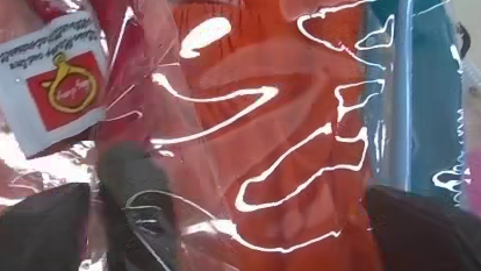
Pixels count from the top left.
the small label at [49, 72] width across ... 3.0 cm
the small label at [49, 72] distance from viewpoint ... 12.3 cm
